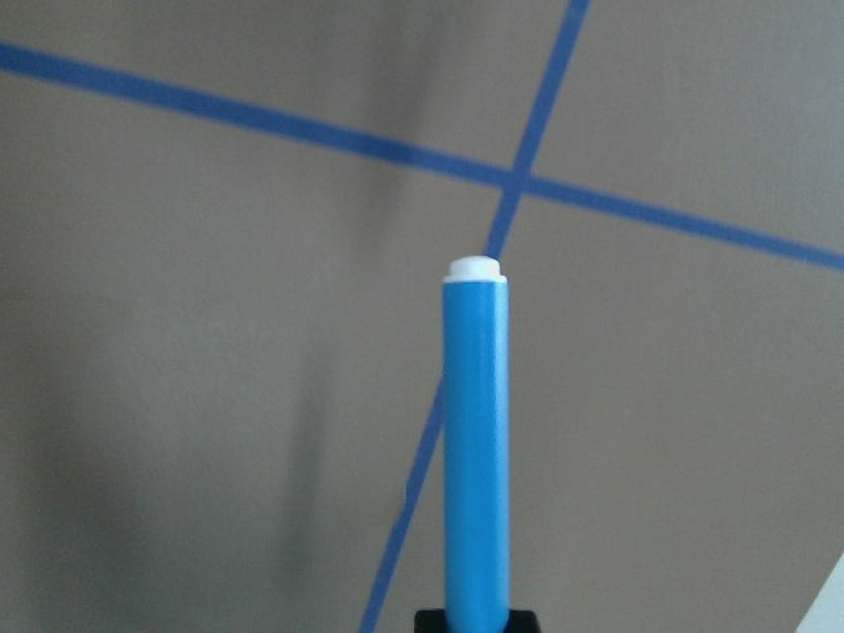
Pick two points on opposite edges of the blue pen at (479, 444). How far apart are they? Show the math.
True size ≈ 1.4 cm
Edges: (445, 444), (507, 444)
Size in pixels = 507 - 445 = 62 px
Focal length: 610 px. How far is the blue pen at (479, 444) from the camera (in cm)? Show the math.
Distance from the camera = focal length × true size / size in pixels = 610 × 1.4 / 62 = 13.8 cm
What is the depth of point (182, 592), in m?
0.37
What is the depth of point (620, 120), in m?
0.30
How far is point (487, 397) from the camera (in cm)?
13.7
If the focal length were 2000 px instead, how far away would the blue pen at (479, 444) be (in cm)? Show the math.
Distance from the camera = focal length × true size / size in pixels = 2000 × 1.4 / 62 = 45.2 cm
